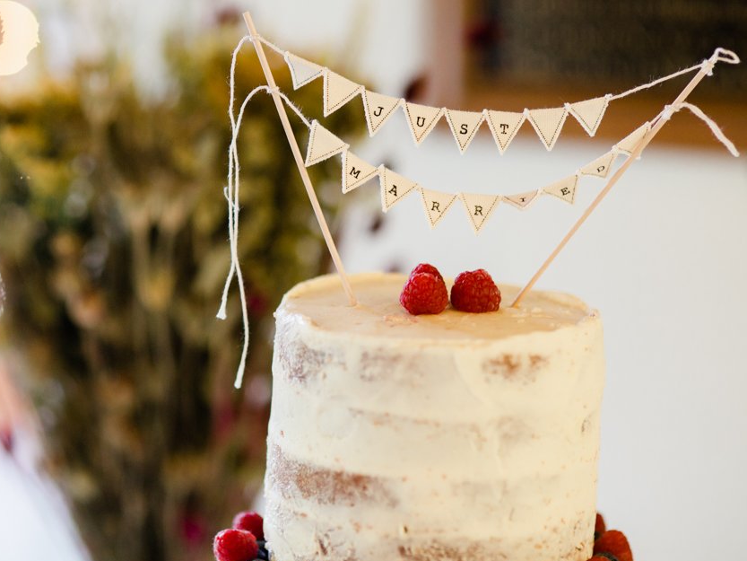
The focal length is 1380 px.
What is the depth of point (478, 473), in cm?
62.6
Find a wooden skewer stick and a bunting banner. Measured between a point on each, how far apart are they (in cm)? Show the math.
Wooden skewer stick: pixel (299, 160), depth ≈ 66.6 cm
Bunting banner: pixel (421, 131), depth ≈ 66.5 cm
Difference across the image ≈ 6.0 cm
Depth difference = 66.6 − 66.5 = 0.1 cm
Total distance = √(difference across the image² + depth difference²) = √(6.0² + 0.1²) = 6.0 cm
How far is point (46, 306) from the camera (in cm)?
94.3
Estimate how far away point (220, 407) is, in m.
0.964
